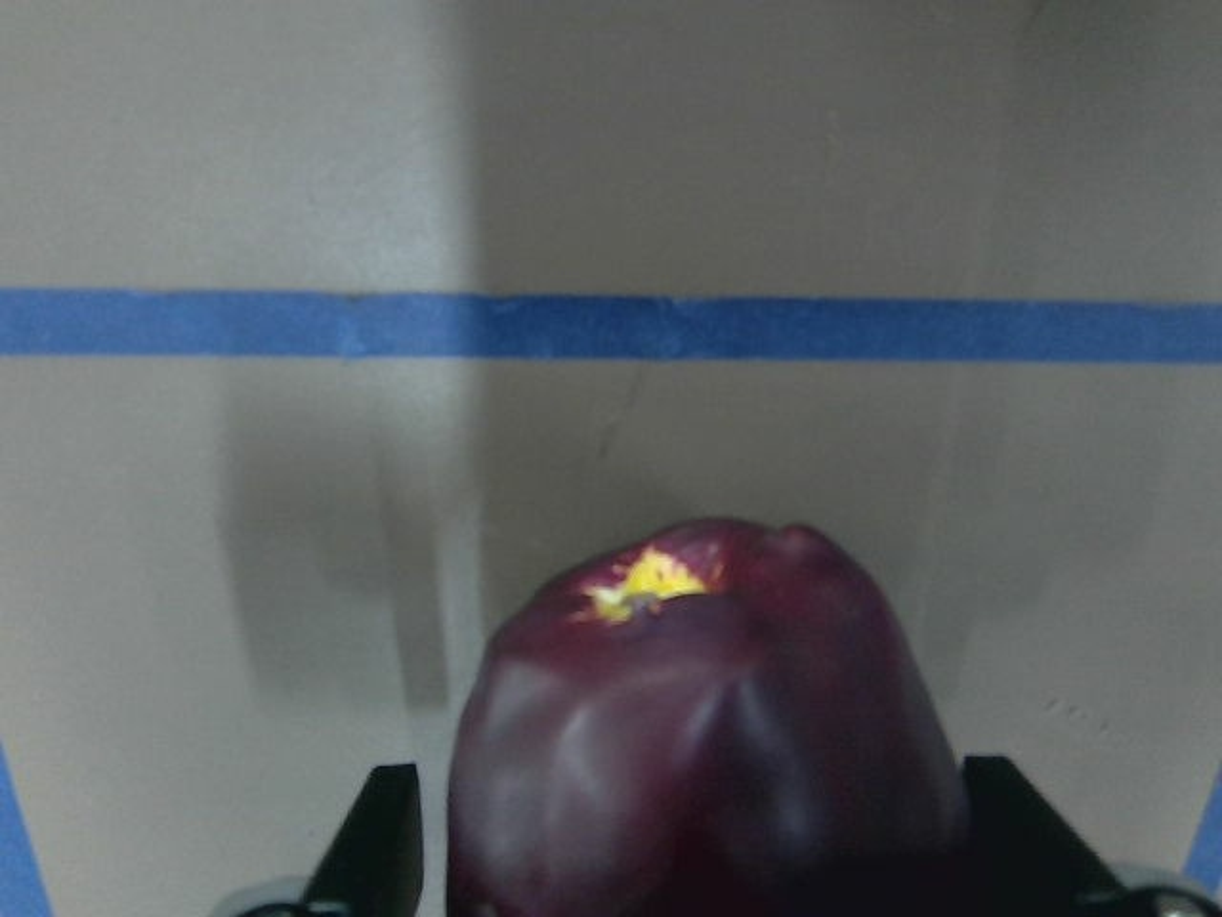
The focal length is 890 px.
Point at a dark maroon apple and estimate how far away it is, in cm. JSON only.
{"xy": [701, 734], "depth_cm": 10.7}
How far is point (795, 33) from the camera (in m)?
0.120
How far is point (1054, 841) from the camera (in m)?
0.116
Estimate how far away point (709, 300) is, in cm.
13.3
